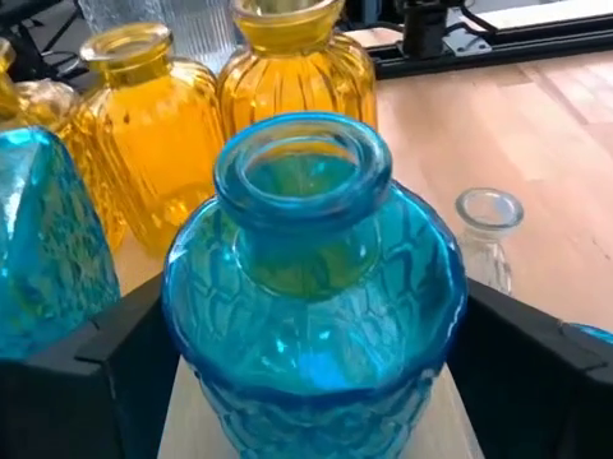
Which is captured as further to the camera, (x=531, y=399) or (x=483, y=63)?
(x=483, y=63)

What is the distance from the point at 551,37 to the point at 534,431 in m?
0.691

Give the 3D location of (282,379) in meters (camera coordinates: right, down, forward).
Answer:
(-0.005, 0.028, 0.078)

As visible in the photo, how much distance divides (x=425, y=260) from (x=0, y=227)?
3.79 inches

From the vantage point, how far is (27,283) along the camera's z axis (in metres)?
0.093

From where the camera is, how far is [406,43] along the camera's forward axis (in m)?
0.606

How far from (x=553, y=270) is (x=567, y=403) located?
0.330 m

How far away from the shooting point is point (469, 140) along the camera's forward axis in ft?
1.598

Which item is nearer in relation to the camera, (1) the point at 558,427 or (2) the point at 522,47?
(1) the point at 558,427

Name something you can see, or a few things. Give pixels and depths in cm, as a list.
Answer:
- round teal vase (310, 281): 8.2 cm

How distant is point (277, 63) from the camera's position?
5.46 inches

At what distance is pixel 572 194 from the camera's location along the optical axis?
0.418 m

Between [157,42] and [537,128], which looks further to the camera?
[537,128]

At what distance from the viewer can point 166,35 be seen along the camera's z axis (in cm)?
15.7

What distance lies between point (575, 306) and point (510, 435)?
0.300 metres

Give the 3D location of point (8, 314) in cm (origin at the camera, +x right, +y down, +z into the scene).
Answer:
(-6.8, 1.9, 8.9)

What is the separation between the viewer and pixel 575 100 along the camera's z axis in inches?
20.66

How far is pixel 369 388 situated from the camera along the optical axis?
78mm
